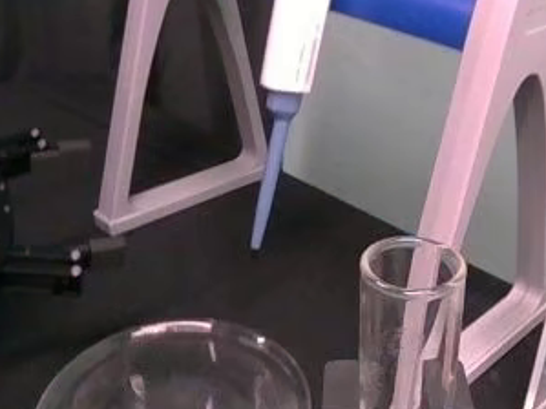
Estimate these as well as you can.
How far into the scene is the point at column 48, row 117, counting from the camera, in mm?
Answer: 754 mm.
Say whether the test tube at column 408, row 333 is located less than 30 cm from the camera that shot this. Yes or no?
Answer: Yes.
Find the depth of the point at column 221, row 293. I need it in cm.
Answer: 52.2 cm.
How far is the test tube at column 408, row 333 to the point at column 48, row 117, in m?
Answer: 0.683 m.
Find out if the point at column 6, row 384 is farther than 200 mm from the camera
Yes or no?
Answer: Yes.
